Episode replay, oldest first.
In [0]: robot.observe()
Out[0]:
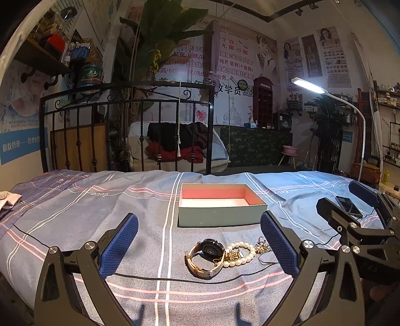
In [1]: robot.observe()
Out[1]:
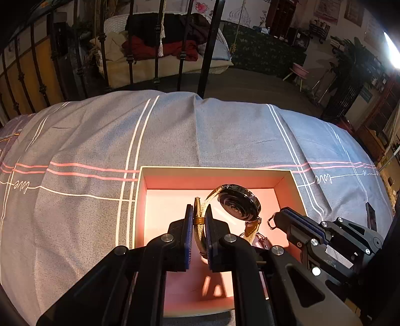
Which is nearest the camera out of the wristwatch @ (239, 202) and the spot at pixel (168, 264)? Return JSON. {"estimate": "spot at pixel (168, 264)"}
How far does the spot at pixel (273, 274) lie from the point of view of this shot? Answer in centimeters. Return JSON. {"estimate_cm": 5}
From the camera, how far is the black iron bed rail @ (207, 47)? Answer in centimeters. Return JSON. {"estimate_cm": 53}
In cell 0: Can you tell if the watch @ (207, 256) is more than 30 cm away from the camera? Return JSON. {"estimate": false}
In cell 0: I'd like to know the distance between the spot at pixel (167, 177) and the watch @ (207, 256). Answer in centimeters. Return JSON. {"estimate_cm": 38}
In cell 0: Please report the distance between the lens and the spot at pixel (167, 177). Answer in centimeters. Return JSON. {"estimate_cm": 56}
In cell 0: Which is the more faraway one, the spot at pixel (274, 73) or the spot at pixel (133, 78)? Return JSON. {"estimate": "spot at pixel (274, 73)"}
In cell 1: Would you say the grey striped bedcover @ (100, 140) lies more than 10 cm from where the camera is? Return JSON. {"estimate": true}
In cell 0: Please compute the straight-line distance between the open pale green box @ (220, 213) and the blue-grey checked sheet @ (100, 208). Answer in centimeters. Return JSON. {"estimate_cm": 31}
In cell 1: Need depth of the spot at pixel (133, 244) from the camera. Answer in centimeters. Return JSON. {"estimate_cm": 11}
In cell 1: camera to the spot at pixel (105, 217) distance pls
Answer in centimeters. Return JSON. {"estimate_cm": 16}
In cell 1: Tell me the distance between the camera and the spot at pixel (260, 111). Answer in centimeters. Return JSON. {"estimate_cm": 34}
